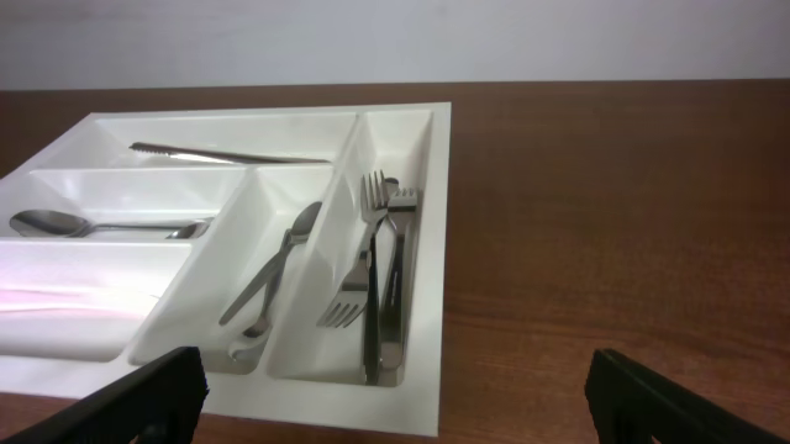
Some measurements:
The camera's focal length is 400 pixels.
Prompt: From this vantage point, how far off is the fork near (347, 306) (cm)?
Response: Approximately 28.0 centimeters

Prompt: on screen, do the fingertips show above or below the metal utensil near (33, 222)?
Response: Below

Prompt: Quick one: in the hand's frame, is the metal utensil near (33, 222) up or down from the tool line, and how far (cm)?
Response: Down 8.9 centimeters

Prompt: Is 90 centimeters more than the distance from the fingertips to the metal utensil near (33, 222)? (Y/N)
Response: Y

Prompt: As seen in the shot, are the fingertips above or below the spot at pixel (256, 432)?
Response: Above

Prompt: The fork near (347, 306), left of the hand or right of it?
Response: Left

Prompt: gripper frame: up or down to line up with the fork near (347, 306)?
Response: Down

